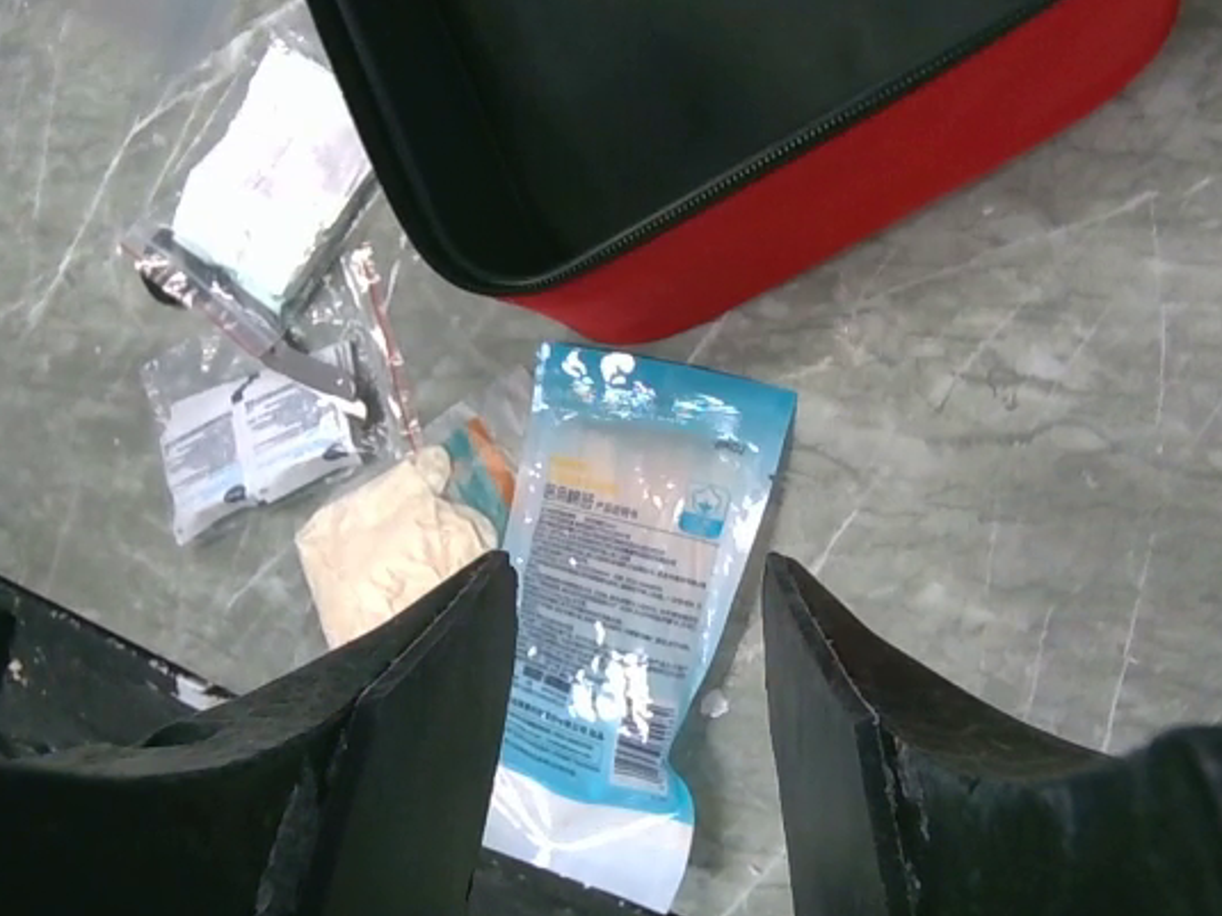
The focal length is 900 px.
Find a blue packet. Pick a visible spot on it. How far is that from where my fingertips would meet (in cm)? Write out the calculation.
Where the fingertips would meet: pixel (636, 573), depth: about 14.9 cm
Blue packet: pixel (647, 464), depth: about 30.3 cm
Ahead = object depth - fingertip depth = 30.3 - 14.9 = 15.4 cm
Right of the fingertips: about -0.2 cm
Down from the fingertips: about -1.7 cm
Straight-line distance = sqrt(ahead^2 + right^2 + down^2) = sqrt(15.4^2 + (-0.2)^2 + (-1.7)^2) = 15.5 cm
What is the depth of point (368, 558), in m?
0.343
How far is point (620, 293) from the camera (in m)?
0.254
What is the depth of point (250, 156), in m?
0.363
